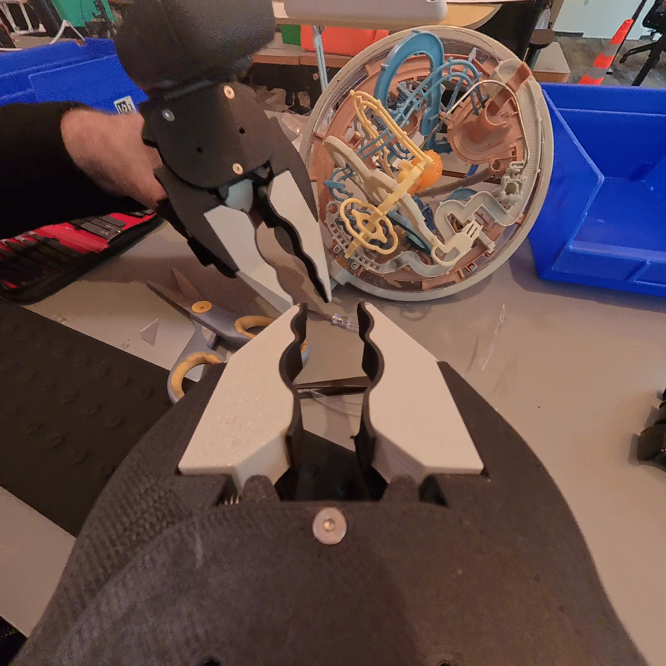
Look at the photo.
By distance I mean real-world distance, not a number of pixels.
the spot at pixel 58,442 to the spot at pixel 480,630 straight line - 9 inches
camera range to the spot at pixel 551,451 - 7 inches
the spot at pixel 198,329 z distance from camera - 9 inches
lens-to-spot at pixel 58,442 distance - 7 inches
